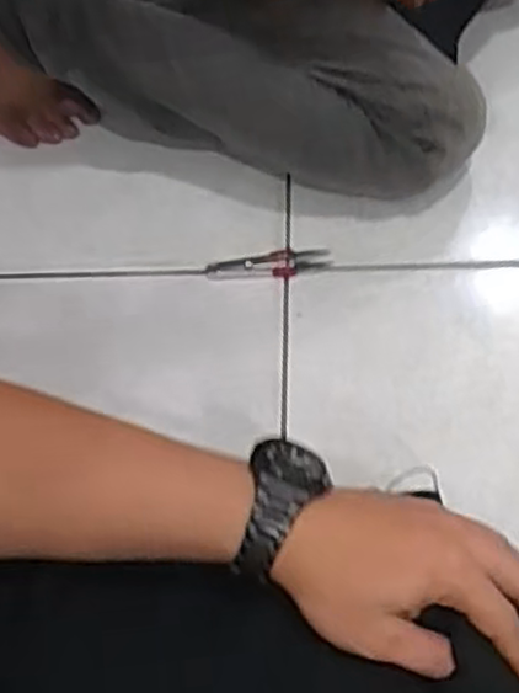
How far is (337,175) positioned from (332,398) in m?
0.198

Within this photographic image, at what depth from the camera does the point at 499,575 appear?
0.448 m

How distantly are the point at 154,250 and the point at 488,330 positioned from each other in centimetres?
28.7

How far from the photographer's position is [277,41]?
0.738 meters

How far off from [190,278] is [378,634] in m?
0.400

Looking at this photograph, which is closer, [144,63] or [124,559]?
[124,559]

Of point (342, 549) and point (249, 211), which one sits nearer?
point (342, 549)

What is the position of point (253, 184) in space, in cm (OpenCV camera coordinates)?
(-0.5, -14.8, 82.2)

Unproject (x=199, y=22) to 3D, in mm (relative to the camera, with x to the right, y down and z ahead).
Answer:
(-48, -263, 732)

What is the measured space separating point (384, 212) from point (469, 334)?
0.463 ft

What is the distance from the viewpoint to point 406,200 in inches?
30.77

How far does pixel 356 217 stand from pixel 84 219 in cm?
23.9

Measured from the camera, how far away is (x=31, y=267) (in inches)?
30.89

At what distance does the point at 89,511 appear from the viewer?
0.426 m

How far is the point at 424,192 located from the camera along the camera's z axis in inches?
30.63

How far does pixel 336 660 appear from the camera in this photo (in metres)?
0.435

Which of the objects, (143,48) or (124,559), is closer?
(124,559)

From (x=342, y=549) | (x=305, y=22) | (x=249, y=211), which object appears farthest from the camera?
(x=249, y=211)

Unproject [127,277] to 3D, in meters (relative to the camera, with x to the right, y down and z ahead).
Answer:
(-0.110, -0.059, 0.775)

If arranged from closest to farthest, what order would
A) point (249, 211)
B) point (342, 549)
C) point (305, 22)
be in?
point (342, 549) → point (305, 22) → point (249, 211)

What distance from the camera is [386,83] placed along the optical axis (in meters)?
0.702

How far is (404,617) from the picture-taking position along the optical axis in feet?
1.428

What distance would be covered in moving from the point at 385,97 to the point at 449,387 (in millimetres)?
231
